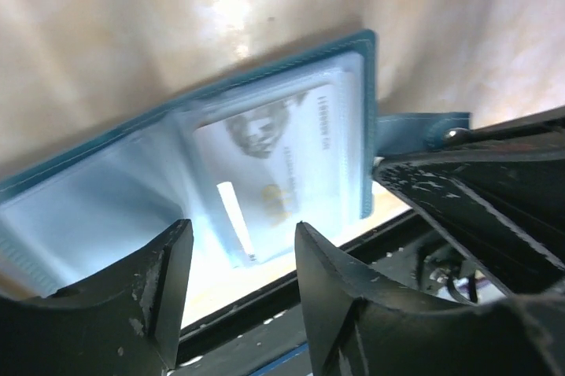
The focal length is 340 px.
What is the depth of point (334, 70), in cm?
13.3
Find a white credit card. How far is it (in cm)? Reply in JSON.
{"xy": [271, 152], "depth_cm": 14.1}
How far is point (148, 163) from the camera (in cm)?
13.0
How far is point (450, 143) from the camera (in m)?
0.15
